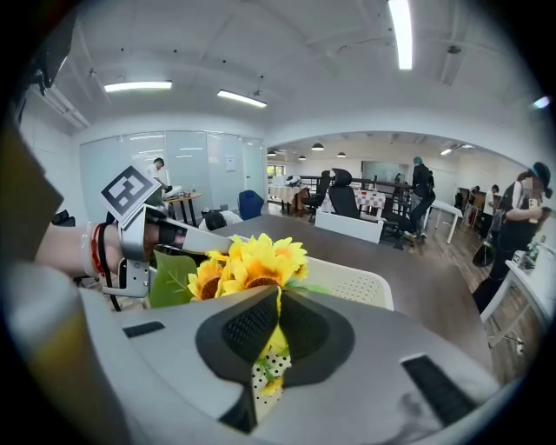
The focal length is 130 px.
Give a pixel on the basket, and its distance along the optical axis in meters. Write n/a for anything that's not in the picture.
356,282, 0.20 m
